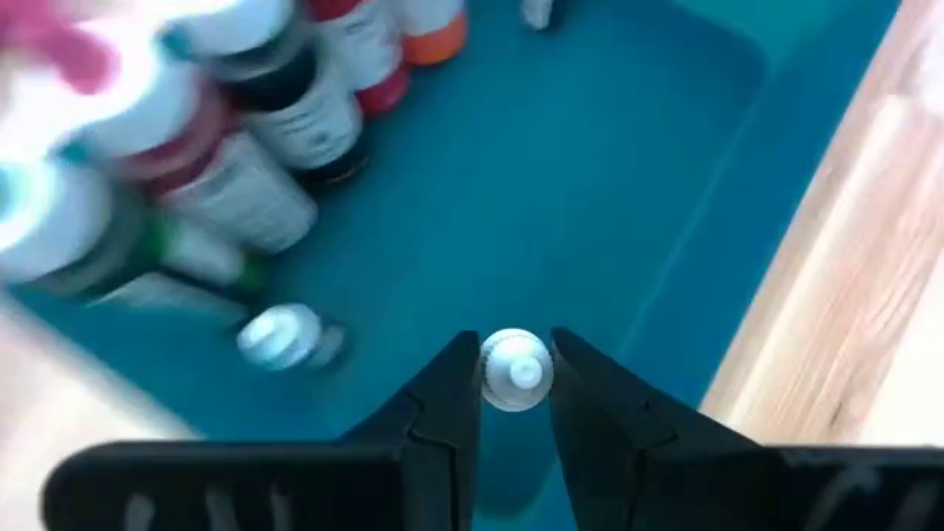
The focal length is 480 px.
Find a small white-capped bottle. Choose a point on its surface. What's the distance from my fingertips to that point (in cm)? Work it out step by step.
Where the fingertips would meet: pixel (519, 353), depth ≈ 11.0 cm
Small white-capped bottle: pixel (516, 356), depth ≈ 9.6 cm
Ahead = object depth - fingertip depth = 9.6 - 11.0 = -1.4 cm
Right of the fingertips ≈ -0.2 cm
Down from the fingertips ≈ -0.2 cm
Total distance = √(ahead² + right² + down²) = √((-1.4)² + (-0.2)² + (-0.2)²) = 1.4 cm
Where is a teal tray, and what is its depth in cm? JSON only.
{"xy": [571, 199], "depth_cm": 19.9}
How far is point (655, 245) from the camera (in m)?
0.19
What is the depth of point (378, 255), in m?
0.20
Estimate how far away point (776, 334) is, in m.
0.18
